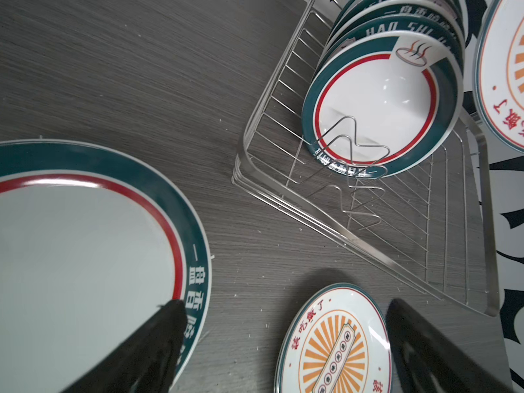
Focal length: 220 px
From the viewpoint of someone looking out from the camera, is the dish rack at 407,220 on their left or right? -> right
Does dragging the dish rack at 407,220 rightward take it away from the middle of the image? -> yes
Would a gripper nudging the small plate at 387,81 straight to the image's vertical midline push it left or right? -> left
Would lifting the small plate at 387,81 straight up in the picture leave it on the right side of the image? -> yes
